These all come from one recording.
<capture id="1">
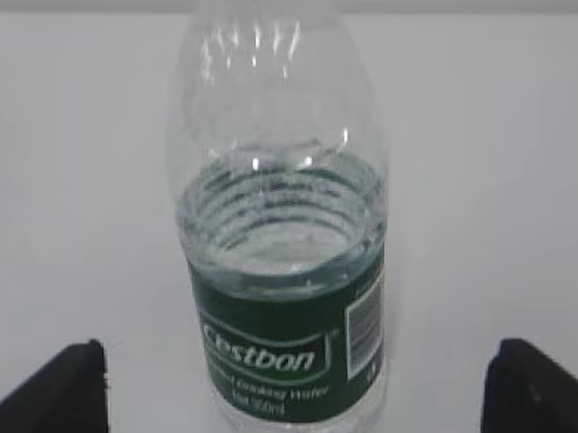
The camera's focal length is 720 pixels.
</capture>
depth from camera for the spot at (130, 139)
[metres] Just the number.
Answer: 0.401
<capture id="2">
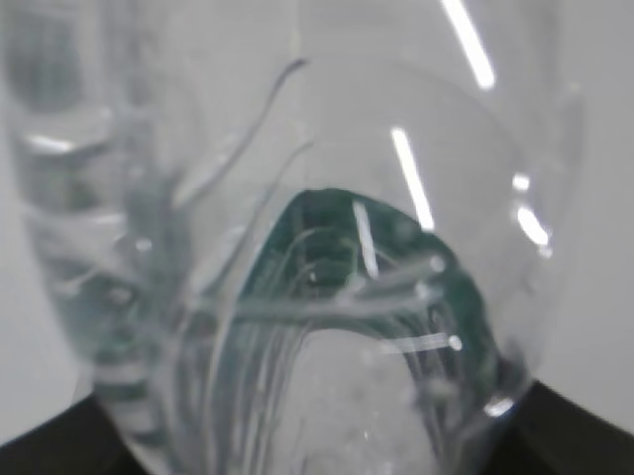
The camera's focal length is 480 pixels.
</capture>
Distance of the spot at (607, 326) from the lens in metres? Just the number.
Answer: 0.257
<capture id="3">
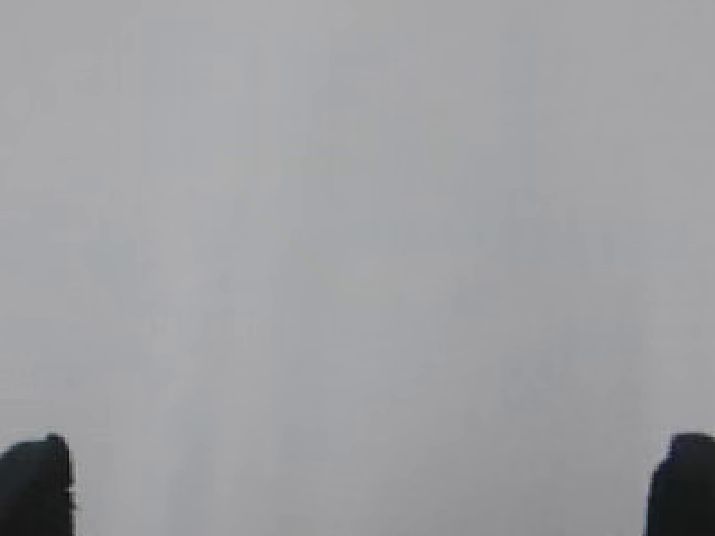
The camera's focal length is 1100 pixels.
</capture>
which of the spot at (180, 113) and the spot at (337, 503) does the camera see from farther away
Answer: spot at (180, 113)
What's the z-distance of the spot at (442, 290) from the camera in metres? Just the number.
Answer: 0.355
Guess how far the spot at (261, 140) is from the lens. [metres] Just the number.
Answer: 0.380
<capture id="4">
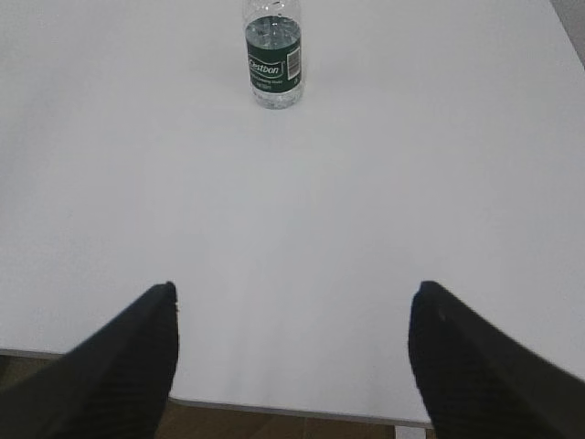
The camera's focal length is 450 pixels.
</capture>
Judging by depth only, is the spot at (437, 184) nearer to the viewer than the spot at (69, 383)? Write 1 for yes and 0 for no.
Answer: 0
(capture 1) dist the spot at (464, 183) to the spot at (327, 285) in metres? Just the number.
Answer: 0.182
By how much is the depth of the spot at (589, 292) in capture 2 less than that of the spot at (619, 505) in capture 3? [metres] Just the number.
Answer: 0.064
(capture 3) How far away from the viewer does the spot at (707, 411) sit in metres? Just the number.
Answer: 0.337
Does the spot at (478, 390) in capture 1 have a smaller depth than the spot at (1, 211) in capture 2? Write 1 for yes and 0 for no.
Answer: 1
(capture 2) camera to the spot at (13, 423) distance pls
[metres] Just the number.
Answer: 0.337
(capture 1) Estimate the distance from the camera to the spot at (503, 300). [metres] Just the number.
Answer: 0.284
